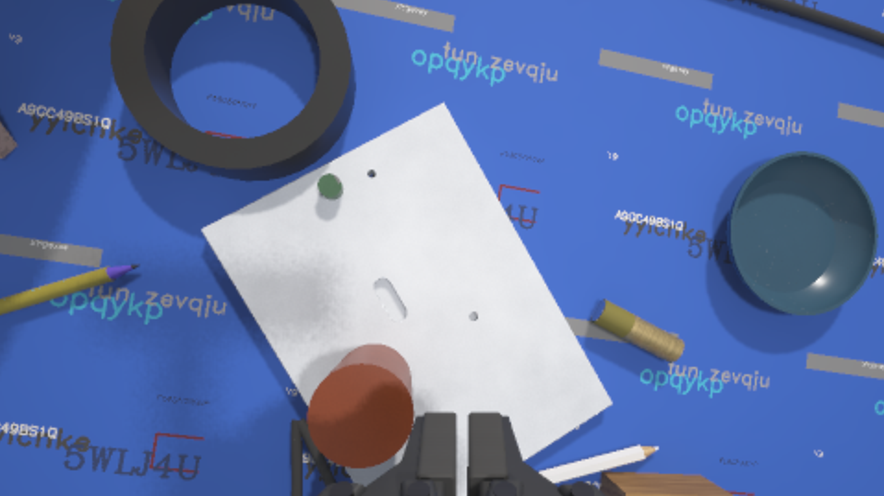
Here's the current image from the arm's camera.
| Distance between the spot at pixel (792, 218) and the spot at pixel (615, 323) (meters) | 0.129 metres |
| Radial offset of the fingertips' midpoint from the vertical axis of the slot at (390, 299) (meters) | 0.042 metres |
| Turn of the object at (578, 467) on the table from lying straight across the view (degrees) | 11 deg |
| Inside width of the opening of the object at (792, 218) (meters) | 0.086 metres |
